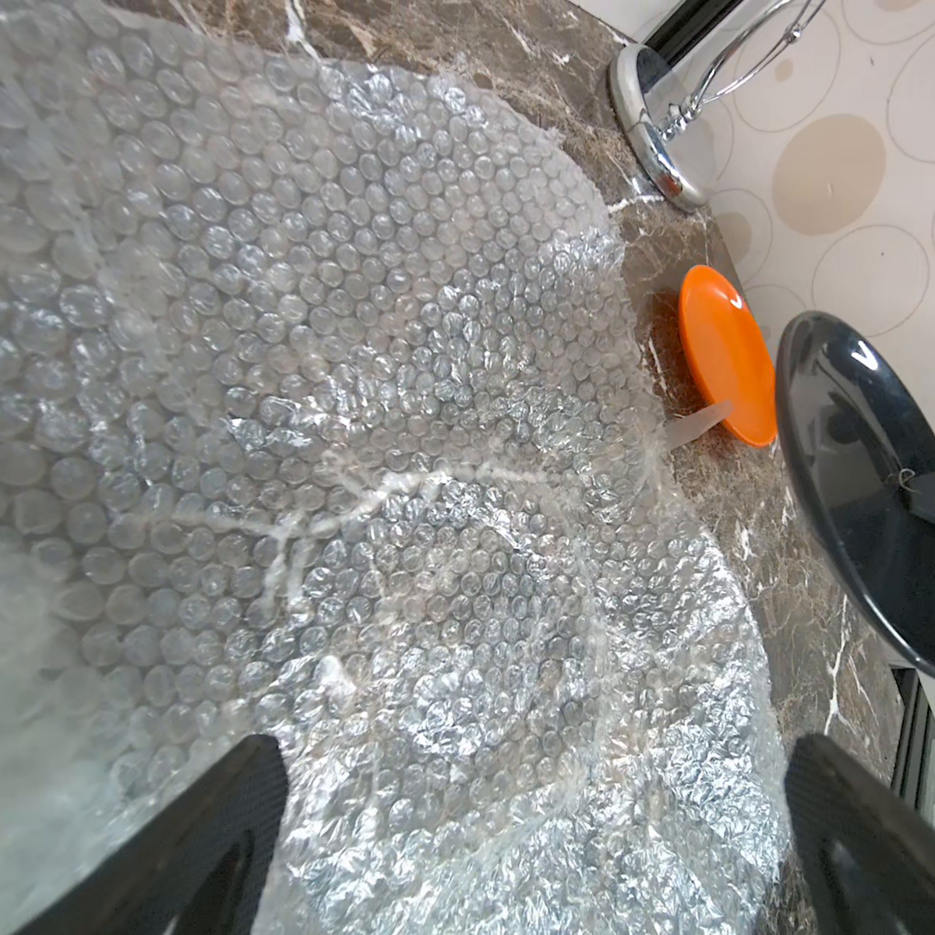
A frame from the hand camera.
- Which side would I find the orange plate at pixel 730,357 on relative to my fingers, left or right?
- right
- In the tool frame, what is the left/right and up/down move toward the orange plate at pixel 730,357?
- 170mm to the right, 36mm down
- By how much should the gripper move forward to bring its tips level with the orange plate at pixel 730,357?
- approximately 377mm
